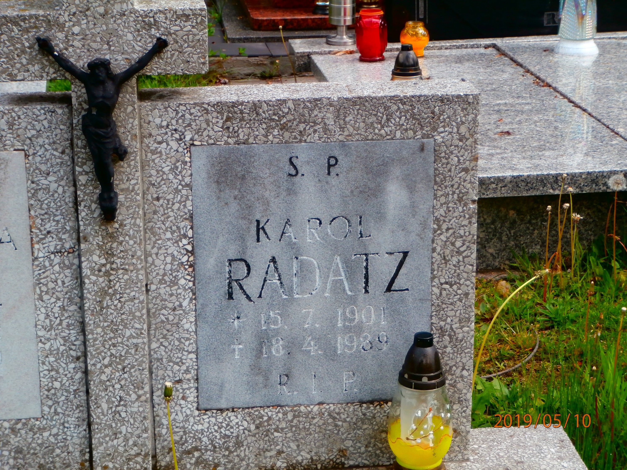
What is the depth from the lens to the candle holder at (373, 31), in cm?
498.0
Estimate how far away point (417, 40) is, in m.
4.982
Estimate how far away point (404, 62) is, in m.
4.090
